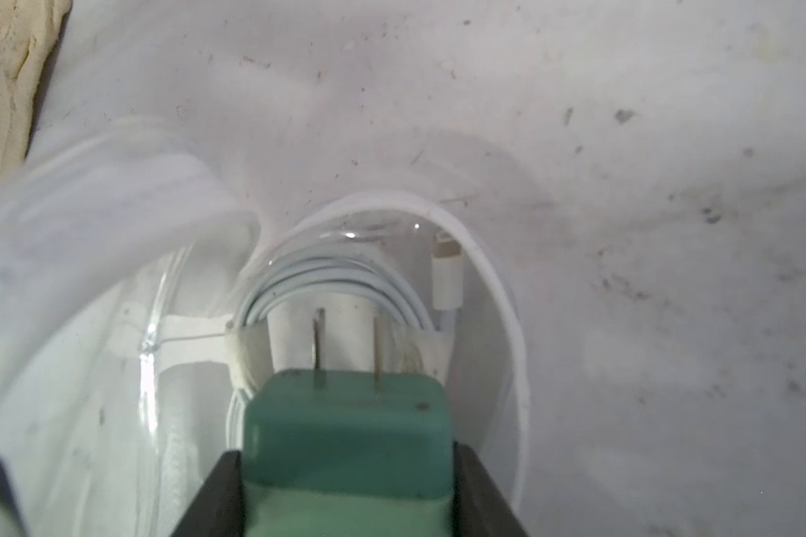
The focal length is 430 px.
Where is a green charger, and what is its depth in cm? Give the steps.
Position in the image: (347, 437)
Edges: (244, 494), (453, 494)
Size in the image = 453 - 244 = 209 px
Actual size ≈ 3.9 cm
Distance from the camera = focal length × actual size / size in the image = 430 × 3.9 / 209 = 8.0 cm
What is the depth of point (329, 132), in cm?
13.6
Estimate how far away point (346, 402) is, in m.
0.085
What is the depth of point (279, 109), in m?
0.149
